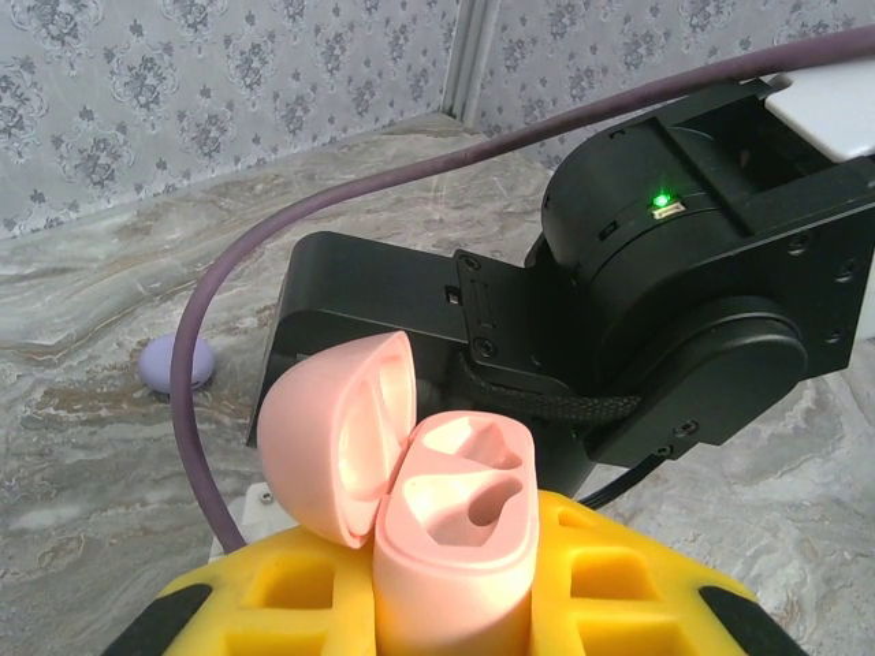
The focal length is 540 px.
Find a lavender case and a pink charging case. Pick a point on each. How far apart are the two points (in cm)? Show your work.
Lavender case: at (157, 365), depth ≈ 36.8 cm
Pink charging case: at (458, 535), depth ≈ 7.3 cm
Gap across the image ≈ 19.9 cm
Depth gap = 36.8 − 7.3 = 29.5 cm
Total distance = √(gap across the image² + depth gap²) = √(19.9² + 29.5²) = 35.6 cm
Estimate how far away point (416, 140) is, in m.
0.738
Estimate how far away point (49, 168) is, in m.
0.473
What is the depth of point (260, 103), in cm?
60.4
